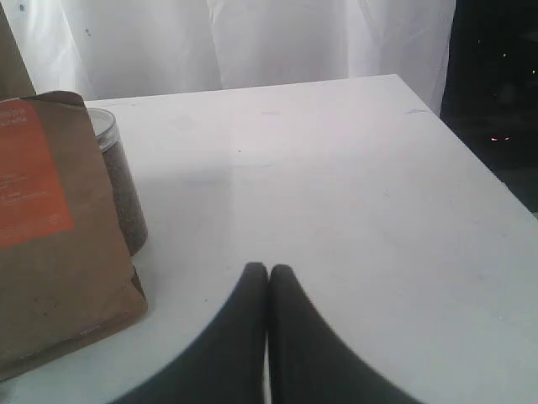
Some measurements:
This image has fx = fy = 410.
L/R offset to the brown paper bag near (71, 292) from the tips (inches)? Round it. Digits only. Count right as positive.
-5
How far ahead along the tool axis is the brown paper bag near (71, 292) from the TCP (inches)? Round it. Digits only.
5
